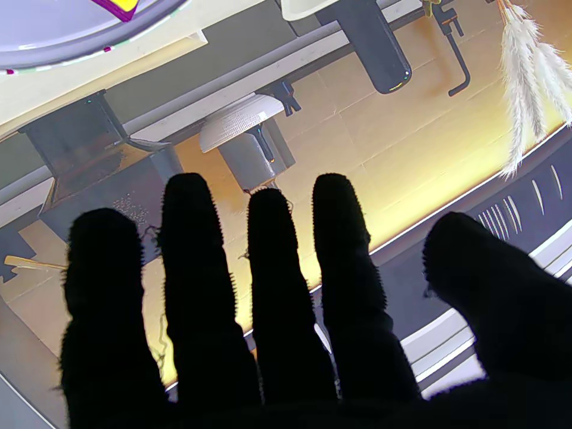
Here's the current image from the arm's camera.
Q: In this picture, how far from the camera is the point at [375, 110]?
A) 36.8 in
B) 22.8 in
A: B)
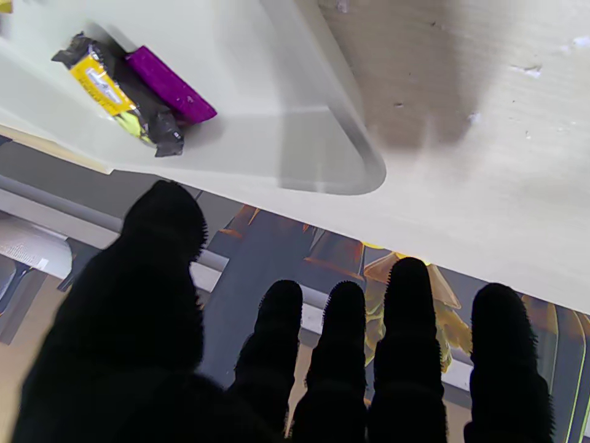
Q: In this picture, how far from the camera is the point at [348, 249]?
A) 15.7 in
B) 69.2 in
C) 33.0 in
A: A)
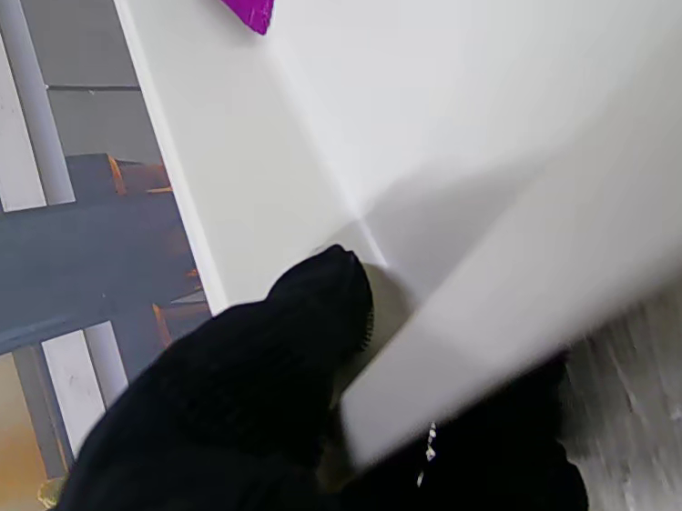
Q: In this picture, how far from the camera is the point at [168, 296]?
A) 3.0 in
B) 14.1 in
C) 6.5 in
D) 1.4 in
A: B)
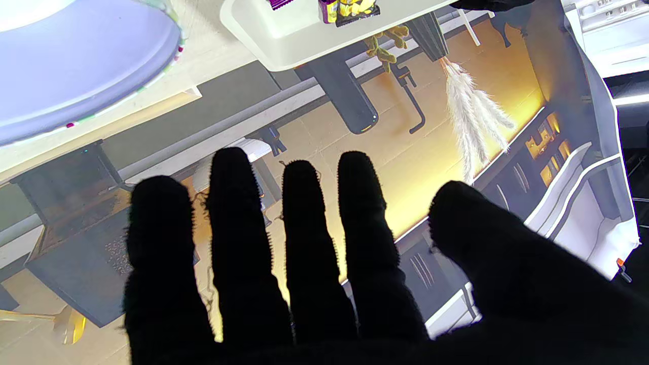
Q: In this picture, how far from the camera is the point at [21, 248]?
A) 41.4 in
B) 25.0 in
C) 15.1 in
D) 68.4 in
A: C)
